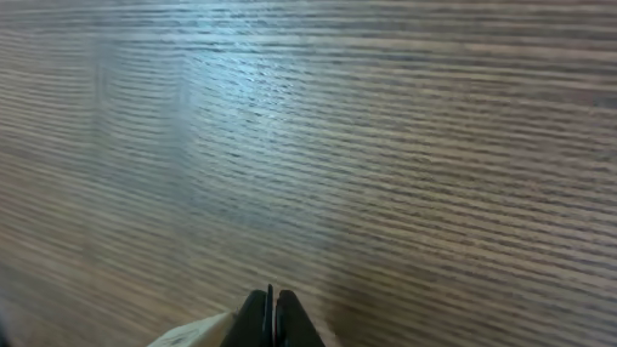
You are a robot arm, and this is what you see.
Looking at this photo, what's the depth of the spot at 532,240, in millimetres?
94

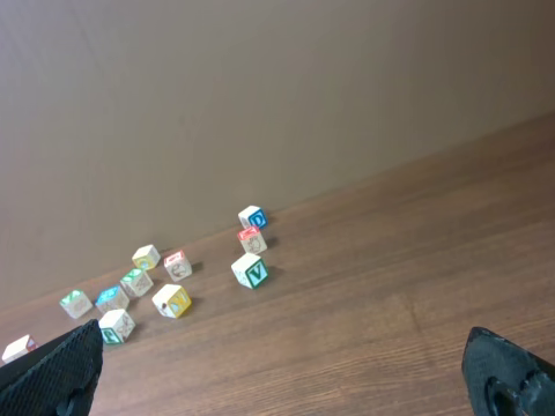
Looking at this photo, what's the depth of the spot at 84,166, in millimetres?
595

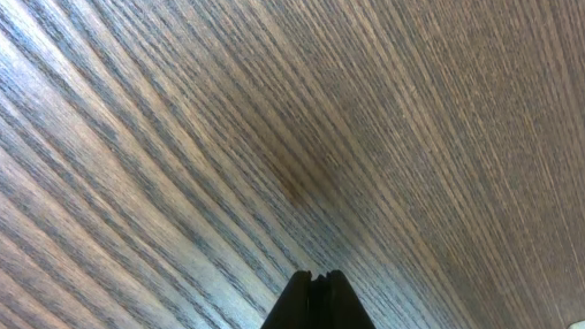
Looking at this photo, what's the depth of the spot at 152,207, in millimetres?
100

